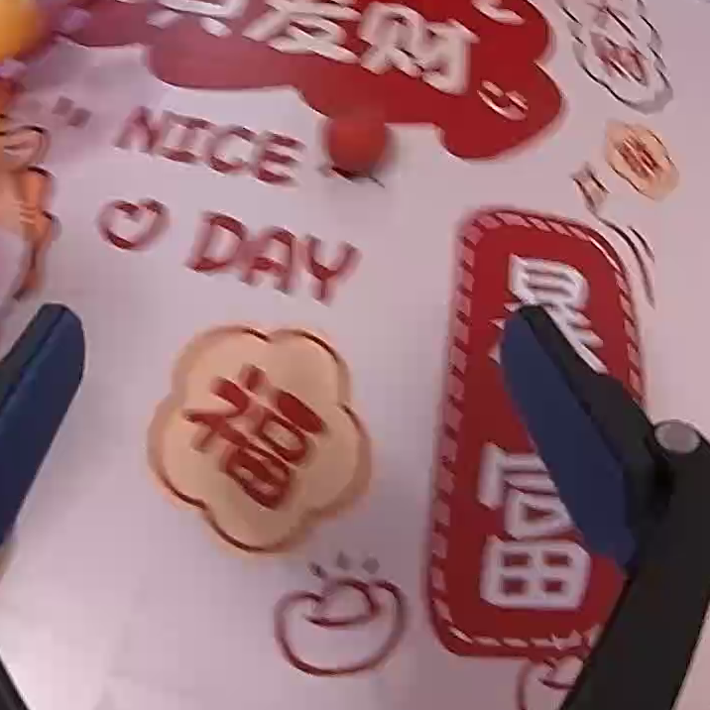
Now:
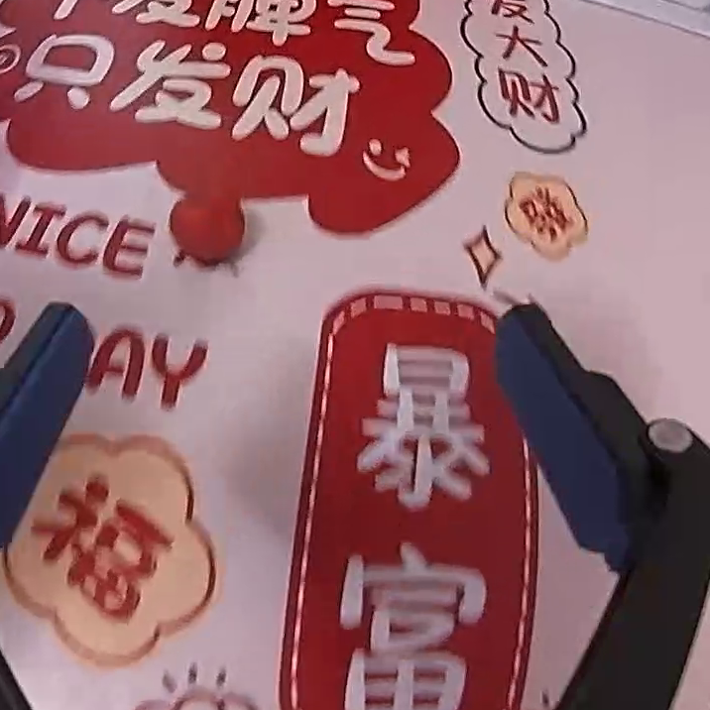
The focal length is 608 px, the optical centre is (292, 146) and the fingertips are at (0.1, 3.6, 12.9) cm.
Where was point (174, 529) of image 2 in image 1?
[327, 415]
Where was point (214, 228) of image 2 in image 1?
[358, 144]
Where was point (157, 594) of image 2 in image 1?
[309, 479]
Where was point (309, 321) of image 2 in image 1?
[446, 231]
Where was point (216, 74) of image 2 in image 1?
[345, 16]
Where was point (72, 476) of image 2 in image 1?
[226, 367]
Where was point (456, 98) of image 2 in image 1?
[558, 55]
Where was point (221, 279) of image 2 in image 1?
[365, 190]
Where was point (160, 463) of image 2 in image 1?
[315, 352]
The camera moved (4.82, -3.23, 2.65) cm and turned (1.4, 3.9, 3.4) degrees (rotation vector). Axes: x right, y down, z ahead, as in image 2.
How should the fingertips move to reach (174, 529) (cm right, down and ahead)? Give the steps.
Same point in image 1: (327, 415)
Lens distortion: too large to triangulate
Depth by eye ≈ 18.7 cm
Right of the camera ≈ -4.3 cm
Down from the camera ≈ 14.0 cm
From the fingertips = (right, down, depth) − fingertips = (-4.3, 14.0, 18.7) − (0.1, 3.6, 12.9) = (-4.4, 10.4, 5.8) cm
Between the fingers? no
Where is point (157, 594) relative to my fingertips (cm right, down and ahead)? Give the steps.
Same point in image 1: (309, 479)
Lens distortion: too large to triangulate
Depth by eye ≈ 16.8 cm
Right of the camera ≈ -4.8 cm
Down from the camera ≈ 15.8 cm
From the fingertips = (right, down, depth) − fingertips = (-4.8, 15.8, 16.8) − (0.1, 3.6, 12.9) = (-4.9, 12.2, 3.9) cm
Between the fingers? no
